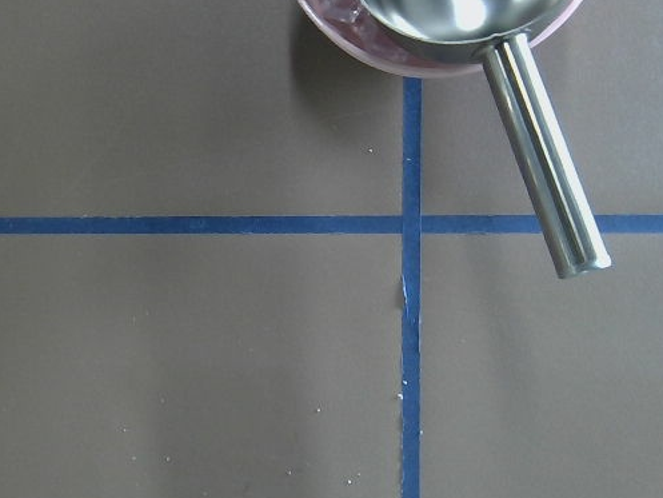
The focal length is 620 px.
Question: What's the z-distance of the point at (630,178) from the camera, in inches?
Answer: 13.5

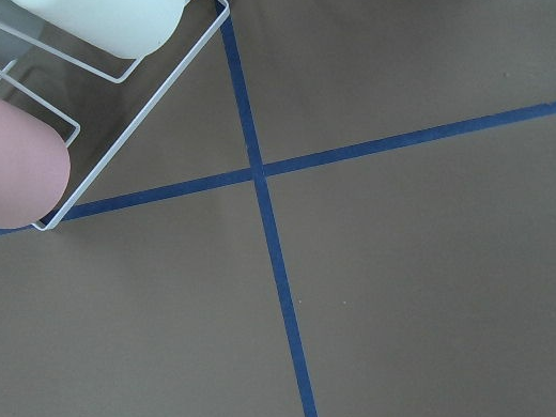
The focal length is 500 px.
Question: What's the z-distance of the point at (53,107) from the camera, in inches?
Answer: 13.8

